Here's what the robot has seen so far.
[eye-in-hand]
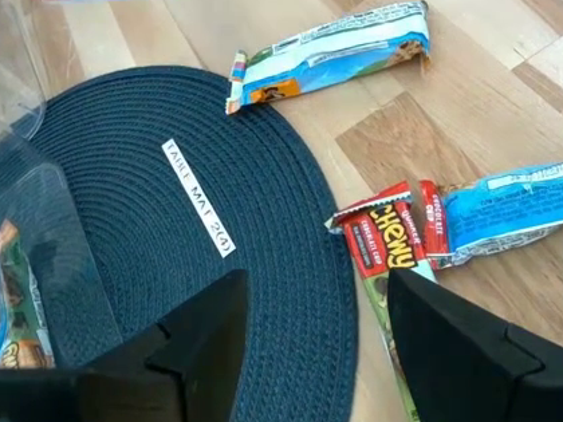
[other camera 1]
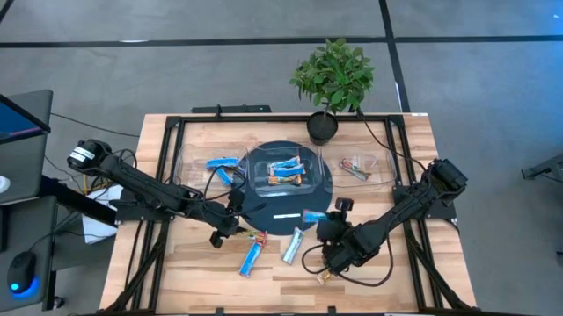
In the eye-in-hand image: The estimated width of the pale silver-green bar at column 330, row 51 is 3.5 cm.
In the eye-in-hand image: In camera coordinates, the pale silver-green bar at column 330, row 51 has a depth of 24.2 cm.
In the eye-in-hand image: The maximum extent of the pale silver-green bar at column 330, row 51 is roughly 11.5 cm.
